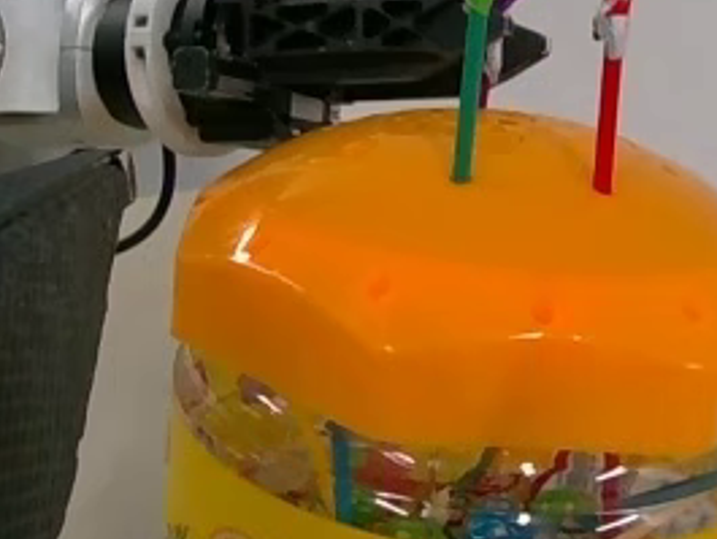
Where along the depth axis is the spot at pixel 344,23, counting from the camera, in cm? 28.5 cm
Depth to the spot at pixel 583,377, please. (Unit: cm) 19.0 cm
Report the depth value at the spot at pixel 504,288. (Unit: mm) 194 mm
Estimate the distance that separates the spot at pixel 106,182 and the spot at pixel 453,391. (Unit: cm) 10.4 cm
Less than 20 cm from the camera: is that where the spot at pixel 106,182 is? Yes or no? Yes
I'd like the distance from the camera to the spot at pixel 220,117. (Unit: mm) 330 mm
